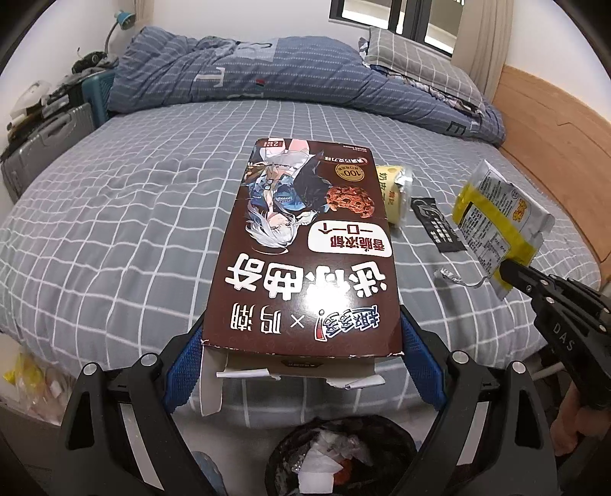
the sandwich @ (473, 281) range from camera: Not found
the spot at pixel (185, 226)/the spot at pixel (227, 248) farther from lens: The spot at pixel (185, 226)
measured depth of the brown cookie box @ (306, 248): 114 millimetres
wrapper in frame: 1
